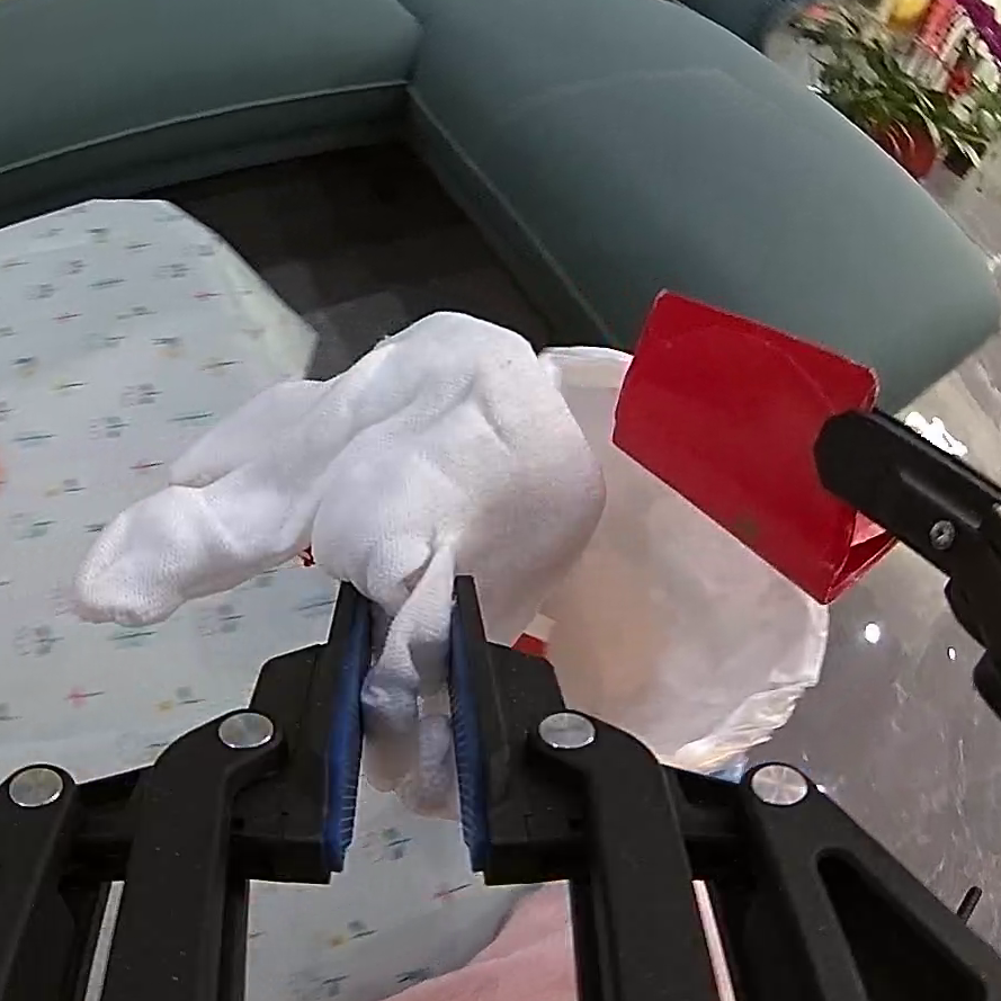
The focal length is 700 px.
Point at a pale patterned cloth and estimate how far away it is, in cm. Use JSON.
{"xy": [94, 333], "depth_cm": 41.8}
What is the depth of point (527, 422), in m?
0.125
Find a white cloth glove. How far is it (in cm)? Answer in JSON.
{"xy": [437, 461], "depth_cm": 12.0}
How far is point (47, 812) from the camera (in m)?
0.060
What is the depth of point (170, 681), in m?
0.304
